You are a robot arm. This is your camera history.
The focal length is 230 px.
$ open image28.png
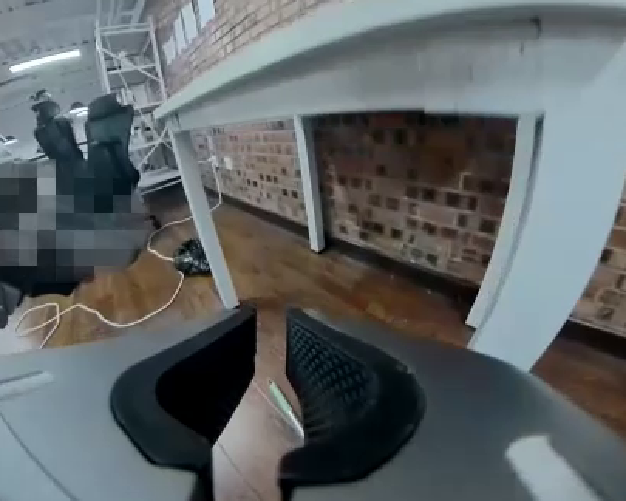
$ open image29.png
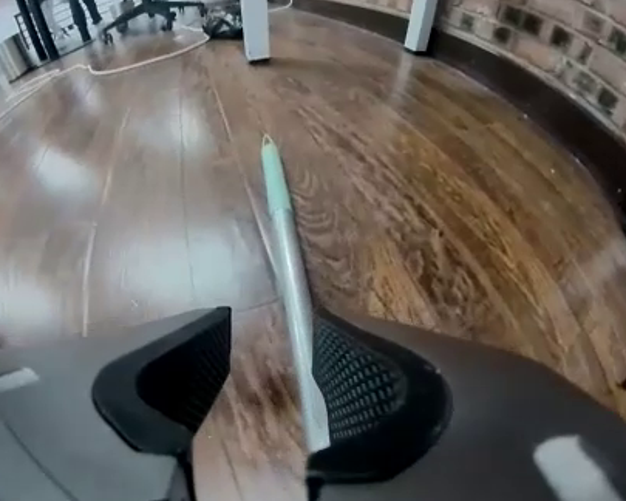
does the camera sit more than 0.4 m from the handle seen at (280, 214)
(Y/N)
N.
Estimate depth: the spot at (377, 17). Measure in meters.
Approximately 0.61 m.
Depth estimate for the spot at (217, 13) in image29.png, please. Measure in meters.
Approximately 0.47 m.
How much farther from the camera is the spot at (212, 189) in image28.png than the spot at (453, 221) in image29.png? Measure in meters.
1.71 m.
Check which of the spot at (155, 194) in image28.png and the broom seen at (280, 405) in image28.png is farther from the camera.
The spot at (155, 194) in image28.png.
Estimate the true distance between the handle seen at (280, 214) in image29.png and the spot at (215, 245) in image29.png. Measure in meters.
Approximately 0.06 m.
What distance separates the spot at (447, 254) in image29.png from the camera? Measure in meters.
Approximately 0.21 m.
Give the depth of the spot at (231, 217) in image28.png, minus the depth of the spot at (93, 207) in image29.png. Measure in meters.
1.43 m.
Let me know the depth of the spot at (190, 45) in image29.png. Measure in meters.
Approximately 0.50 m.
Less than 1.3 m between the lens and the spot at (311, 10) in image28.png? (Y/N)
Y.
